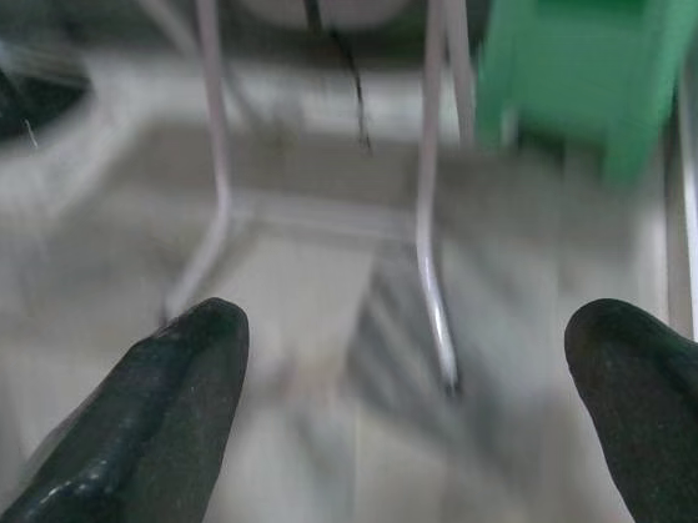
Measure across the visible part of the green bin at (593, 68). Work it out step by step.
Physical size: about 33.9 cm
Edges: (484, 38), (672, 91)
Size in pixels = sqrt((672 - 484)^2 + (91 - 38)^2) = 195 px
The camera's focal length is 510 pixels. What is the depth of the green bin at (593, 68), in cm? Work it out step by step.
Depth = focal length * physical size / size in pixels = 510 * 33.9 / 195 = 88.7 cm
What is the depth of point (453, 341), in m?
0.819
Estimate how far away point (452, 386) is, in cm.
78.1
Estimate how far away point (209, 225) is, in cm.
102.3
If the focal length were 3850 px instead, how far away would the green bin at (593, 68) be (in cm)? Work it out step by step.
Depth = focal length * physical size / size in pixels = 3850 * 33.9 / 195 = 669.3 cm
